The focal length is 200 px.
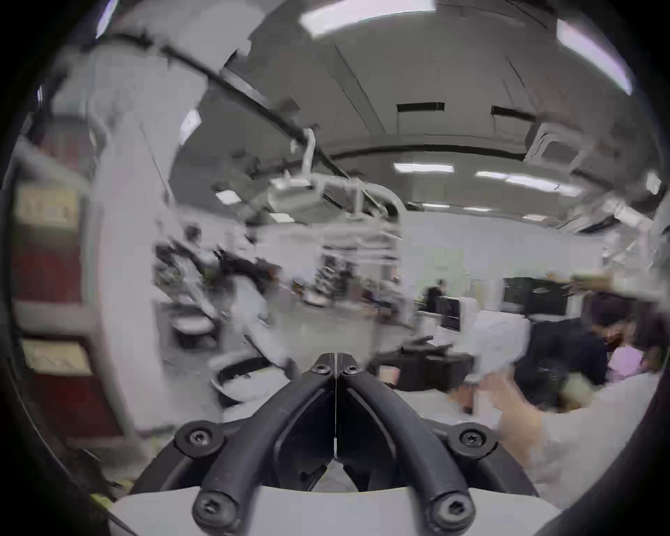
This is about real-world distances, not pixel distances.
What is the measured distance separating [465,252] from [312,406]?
5.005m

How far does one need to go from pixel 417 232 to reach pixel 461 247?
3.844ft

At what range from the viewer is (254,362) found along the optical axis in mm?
1552

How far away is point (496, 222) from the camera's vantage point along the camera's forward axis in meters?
3.719

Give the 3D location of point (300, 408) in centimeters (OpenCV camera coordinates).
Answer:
(-1.3, 5.1, 6.1)

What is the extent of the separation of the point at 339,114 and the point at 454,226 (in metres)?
3.855

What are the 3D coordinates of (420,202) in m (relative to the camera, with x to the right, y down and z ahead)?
(2.305, -1.785, 4.883)

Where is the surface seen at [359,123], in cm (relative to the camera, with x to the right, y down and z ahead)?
(57.4, -337.8, 379.3)

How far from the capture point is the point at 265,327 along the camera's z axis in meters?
1.439

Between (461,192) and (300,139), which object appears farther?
(461,192)

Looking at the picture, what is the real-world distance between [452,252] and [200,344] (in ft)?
16.938

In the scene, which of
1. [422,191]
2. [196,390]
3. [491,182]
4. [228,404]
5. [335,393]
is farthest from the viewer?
[422,191]

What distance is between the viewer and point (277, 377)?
4.514 feet

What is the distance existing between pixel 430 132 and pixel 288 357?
194.90 inches

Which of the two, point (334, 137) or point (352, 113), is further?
point (334, 137)

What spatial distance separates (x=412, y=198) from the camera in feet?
16.072

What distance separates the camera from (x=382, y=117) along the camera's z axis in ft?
12.022

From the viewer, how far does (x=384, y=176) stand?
472.2cm

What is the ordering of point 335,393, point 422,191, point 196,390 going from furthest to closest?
point 422,191, point 196,390, point 335,393

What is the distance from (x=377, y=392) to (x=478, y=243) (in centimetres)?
512.8

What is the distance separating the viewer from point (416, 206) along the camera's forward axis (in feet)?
16.238

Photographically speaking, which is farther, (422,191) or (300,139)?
(422,191)

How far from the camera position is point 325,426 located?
0.073 metres
